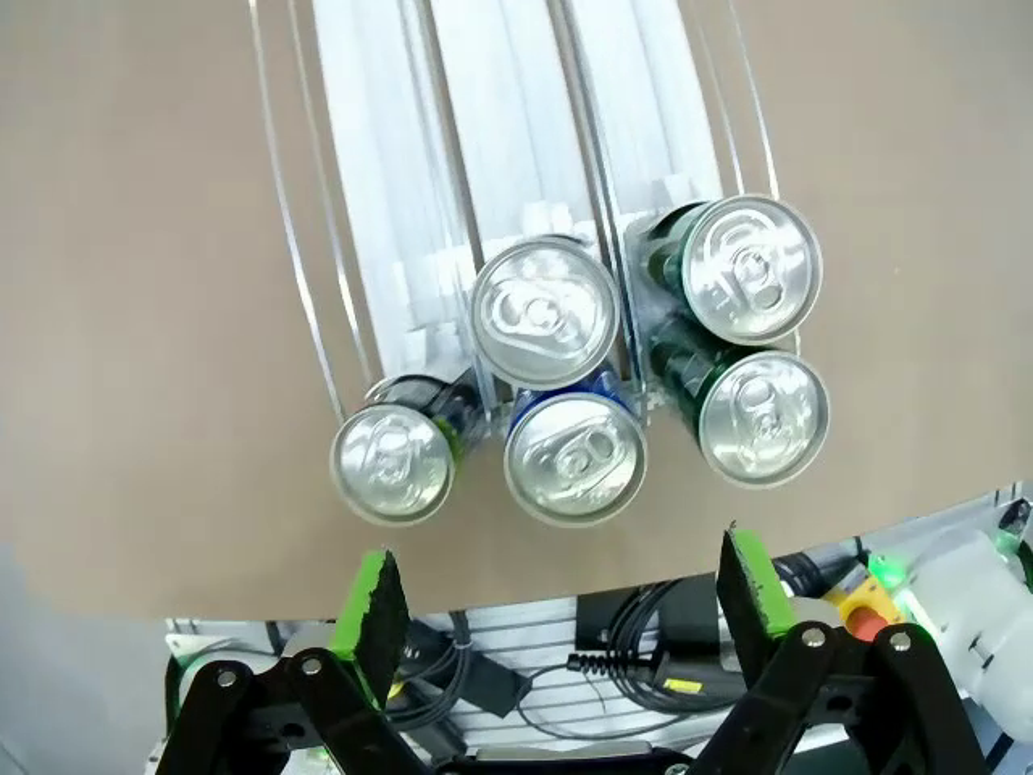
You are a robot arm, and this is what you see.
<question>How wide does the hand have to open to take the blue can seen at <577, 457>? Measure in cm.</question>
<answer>Roughly 5.2 cm</answer>
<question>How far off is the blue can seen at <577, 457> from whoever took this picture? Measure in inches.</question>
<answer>Roughly 8.3 in</answer>
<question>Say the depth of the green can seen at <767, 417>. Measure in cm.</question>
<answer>Roughly 20.3 cm</answer>
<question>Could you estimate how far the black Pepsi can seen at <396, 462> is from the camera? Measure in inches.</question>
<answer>Roughly 9.1 in</answer>
